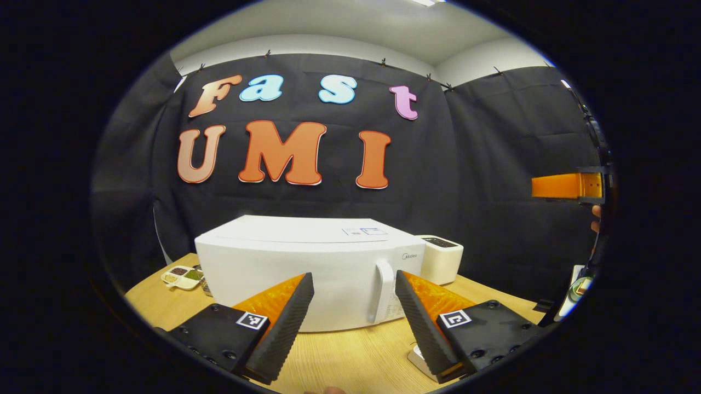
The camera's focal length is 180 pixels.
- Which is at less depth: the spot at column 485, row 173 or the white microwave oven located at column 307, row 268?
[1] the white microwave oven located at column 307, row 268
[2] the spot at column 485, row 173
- [1] the white microwave oven located at column 307, row 268
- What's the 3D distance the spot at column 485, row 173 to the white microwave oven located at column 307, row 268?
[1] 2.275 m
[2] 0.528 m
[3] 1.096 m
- [3] 1.096 m
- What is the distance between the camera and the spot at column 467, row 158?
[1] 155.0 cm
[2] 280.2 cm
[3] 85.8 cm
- [3] 85.8 cm
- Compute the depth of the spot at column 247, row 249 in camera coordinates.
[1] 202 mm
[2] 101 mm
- [1] 202 mm
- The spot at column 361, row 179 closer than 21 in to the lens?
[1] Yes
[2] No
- [2] No
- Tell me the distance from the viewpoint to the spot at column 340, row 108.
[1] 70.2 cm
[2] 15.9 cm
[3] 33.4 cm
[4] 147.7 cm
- [1] 70.2 cm
